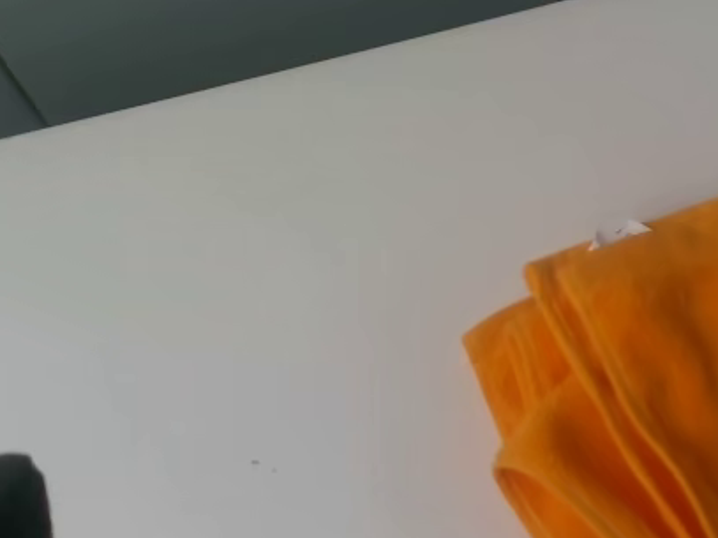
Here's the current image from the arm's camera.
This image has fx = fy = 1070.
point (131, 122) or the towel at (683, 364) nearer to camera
The towel at (683, 364)
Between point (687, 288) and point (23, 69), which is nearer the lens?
Point (687, 288)
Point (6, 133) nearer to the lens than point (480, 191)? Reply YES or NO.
NO
